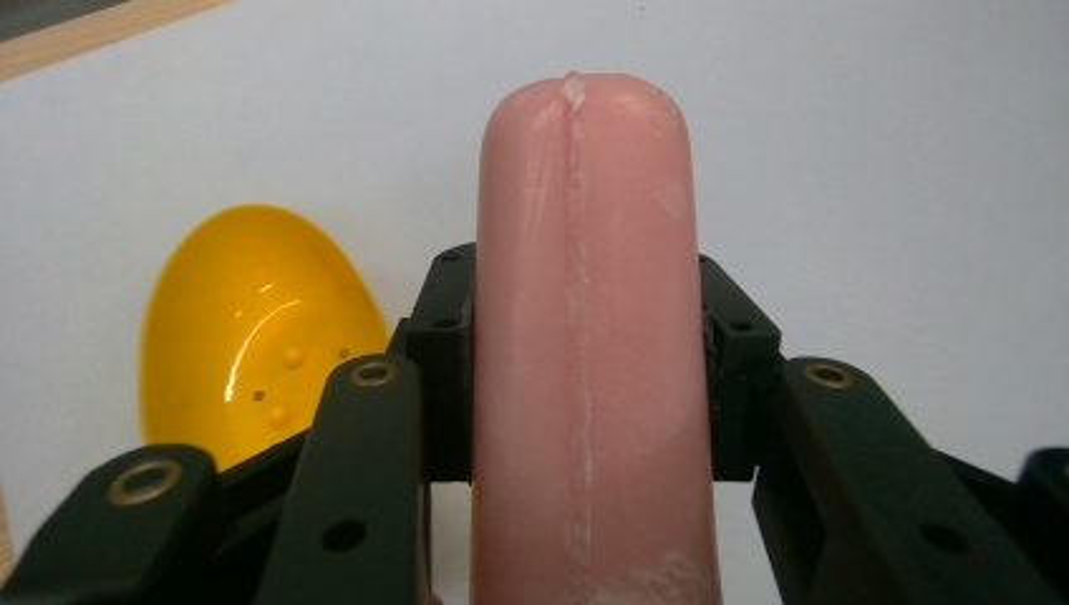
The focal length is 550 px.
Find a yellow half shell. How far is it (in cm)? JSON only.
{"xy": [250, 334], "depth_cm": 19.2}
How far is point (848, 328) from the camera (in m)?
0.231
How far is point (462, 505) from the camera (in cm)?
19.8
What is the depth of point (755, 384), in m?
0.081
